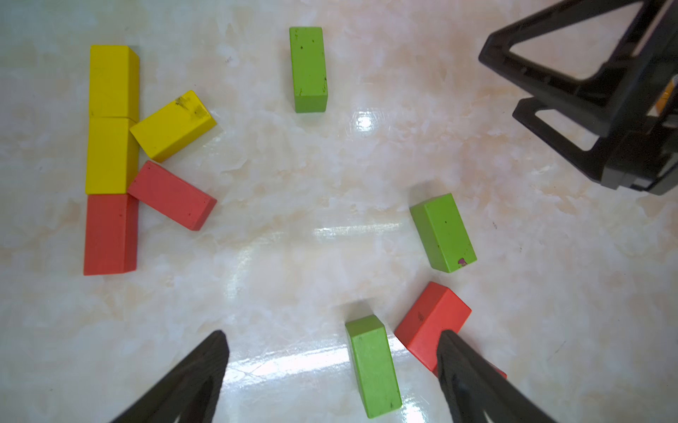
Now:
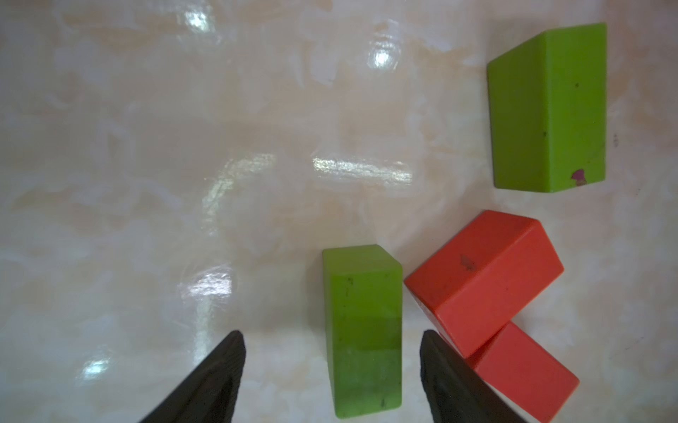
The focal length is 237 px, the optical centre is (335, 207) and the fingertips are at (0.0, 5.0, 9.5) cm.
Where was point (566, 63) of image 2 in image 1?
[438, 214]
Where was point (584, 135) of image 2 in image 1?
[457, 242]
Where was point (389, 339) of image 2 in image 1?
[386, 366]
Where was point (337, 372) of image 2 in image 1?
[363, 390]
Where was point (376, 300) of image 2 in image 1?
[374, 346]
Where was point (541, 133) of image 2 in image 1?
[437, 246]
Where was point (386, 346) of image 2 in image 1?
[386, 371]
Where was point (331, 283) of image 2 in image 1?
[351, 341]
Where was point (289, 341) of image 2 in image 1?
[335, 383]
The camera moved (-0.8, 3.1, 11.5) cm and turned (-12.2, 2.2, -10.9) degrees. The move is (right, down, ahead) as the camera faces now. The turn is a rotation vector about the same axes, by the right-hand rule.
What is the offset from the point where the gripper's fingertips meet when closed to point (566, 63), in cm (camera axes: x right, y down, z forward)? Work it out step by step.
Same point in image 1: (438, 214)
Lens distortion: small
With the camera's turn undone = (438, 214) rotated by (12.2, -2.2, 10.9) degrees = (430, 182)
Shift in x = 430 - 566 = -136 px
Pixels from centre = 430 - 335 = 95 px
Depth = (focal length * move right - pixels from centre * move ahead) / shift = (237 * (-0.8) - 95 * 11.5) / (-136) = (-189.6 - 1092.5) / (-136) = -1282.1 / (-136) = 9.4 cm
Right of the camera ~ 9.2 cm
Down from the camera ~ -5.3 cm
From the fingertips = (right, down, depth) - fingertips = (9.2, -5.3, 9.4) - (0.0, 5.0, 9.5) = (9.2, -10.3, -0.1) cm
Would closing now pinch that exact spot? no
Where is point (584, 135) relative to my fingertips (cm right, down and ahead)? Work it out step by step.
Same point in image 1: (457, 242)
Lens distortion: small
With the camera's turn undone = (457, 242) rotated by (12.2, -2.2, 10.9) degrees = (440, 212)
Shift in x = 440 - 584 = -144 px
Pixels from centre = 440 - 335 = 105 px
Depth = (focal length * move right - pixels from centre * move ahead) / shift = (237 * (-0.8) - 105 * 11.5) / (-144) = (-189.6 - 1207.5) / (-144) = -1397.1 / (-144) = 9.7 cm
Right of the camera ~ 10.3 cm
Down from the camera ~ -2.8 cm
From the fingertips = (right, down, depth) - fingertips = (10.3, -2.8, 9.7) - (0.0, 5.0, 9.5) = (10.3, -7.8, 0.2) cm
Would closing now pinch that exact spot? no
